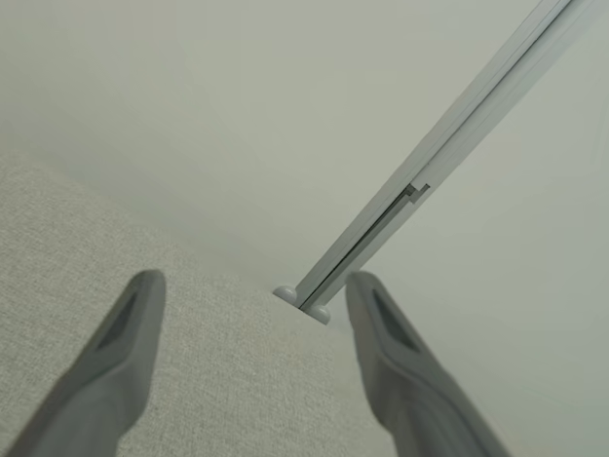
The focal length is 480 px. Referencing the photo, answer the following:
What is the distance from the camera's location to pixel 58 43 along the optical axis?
0.620 m

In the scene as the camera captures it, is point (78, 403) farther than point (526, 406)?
No

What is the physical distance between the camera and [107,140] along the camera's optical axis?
67.6 centimetres

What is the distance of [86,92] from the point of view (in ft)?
2.120

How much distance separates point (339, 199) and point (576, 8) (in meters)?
0.389

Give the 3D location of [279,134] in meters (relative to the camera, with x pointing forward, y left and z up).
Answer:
(0.683, 0.037, 0.132)

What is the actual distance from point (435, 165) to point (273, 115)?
24.7 cm

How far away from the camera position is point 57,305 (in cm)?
27.3

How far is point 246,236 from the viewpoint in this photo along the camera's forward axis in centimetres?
74.6

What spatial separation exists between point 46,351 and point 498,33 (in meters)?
0.642

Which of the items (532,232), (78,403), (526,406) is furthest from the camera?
(526,406)

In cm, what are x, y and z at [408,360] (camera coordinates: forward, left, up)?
(7.8, -1.7, -2.2)

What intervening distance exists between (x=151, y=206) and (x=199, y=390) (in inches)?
18.72

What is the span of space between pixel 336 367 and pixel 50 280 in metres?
0.255

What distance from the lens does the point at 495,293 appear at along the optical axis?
0.806 m

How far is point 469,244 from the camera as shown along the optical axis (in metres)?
0.768

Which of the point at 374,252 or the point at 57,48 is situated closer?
the point at 57,48

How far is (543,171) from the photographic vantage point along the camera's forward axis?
72.2cm

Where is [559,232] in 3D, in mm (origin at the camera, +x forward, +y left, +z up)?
(762, -394, -7)

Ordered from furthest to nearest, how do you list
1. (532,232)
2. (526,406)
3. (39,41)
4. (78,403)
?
(526,406), (532,232), (39,41), (78,403)

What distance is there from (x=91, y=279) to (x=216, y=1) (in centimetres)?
44.1

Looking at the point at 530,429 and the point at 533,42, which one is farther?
the point at 530,429

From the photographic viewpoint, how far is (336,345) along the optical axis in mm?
477
